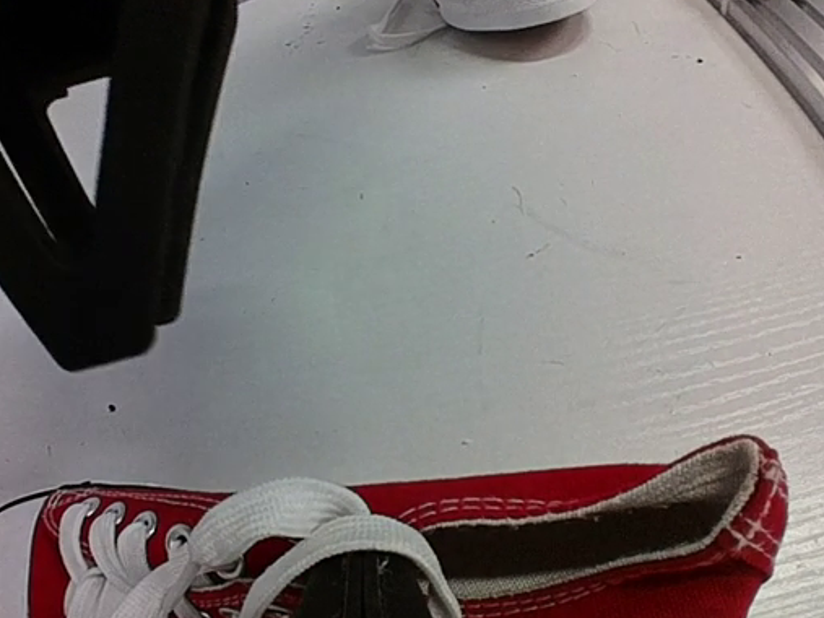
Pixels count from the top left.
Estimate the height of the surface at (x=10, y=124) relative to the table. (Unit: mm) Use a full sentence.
Relative to the table, the height of the surface at (x=10, y=124) is 138 mm.

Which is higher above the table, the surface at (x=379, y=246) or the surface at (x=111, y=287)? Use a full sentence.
The one that's higher is the surface at (x=111, y=287).

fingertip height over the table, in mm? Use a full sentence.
The fingertips are 65 mm off the table.

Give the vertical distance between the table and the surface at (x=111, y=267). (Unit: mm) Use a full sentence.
Relative to the table, the height of the surface at (x=111, y=267) is 126 mm.

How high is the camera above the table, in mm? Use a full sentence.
The camera is 164 mm above the table.

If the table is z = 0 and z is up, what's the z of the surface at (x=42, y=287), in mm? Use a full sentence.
The surface at (x=42, y=287) is 129 mm above the table.

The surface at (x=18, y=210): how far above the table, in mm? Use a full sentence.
Relative to the table, the height of the surface at (x=18, y=210) is 139 mm.

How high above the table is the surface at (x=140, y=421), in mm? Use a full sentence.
The surface at (x=140, y=421) is 0 mm above the table.

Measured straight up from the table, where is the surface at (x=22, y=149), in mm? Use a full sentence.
Relative to the table, the height of the surface at (x=22, y=149) is 132 mm.

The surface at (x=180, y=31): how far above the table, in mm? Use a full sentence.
The surface at (x=180, y=31) is 145 mm above the table.

